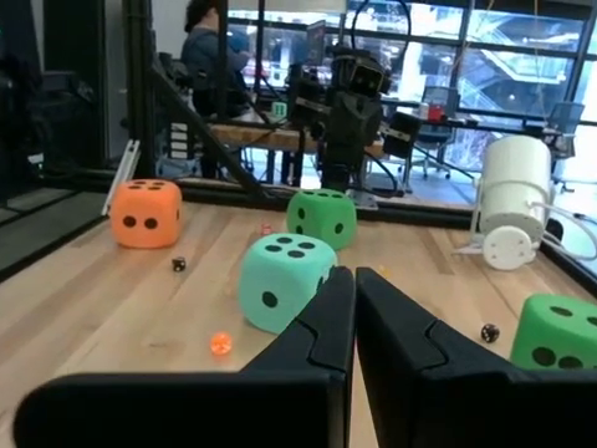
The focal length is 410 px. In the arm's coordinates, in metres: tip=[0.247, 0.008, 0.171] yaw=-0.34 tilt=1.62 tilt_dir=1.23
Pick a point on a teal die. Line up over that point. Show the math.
Teal die: at (286, 283)
Where the gripper would land: below the image
Offset right in the image ≈ -0.039 m
Offset up in the image ≈ 0.244 m
Image right, in the arm's axes = (cos(yaw), sin(yaw)) = (cos(-0.34), sin(-0.34)) = (0.943, -0.333)
Image up, in the arm's axes = (-sin(yaw), cos(yaw)) = (0.333, 0.943)
Move = offset right · image right + offset up · image up = -0.039 · (0.943, -0.333) + 0.244 · (0.333, 0.943) = (0.044, 0.243) m
Goal = tip + move = (0.247, 0.008) + (0.044, 0.243) = (0.291, 0.251) m
Length of the move = √(0.044² + 0.243²) = 0.247 m
Already lined up (within 0.02 m)? 0.247 ≥ 0.02, so no
